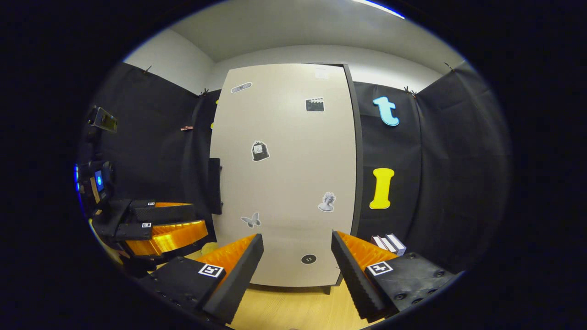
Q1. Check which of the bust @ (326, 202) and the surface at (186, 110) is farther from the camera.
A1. The surface at (186, 110).

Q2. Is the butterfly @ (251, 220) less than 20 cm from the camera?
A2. No.

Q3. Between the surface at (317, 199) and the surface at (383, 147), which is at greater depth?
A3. The surface at (383, 147).

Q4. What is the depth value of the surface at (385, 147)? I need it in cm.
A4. 86.4 cm.

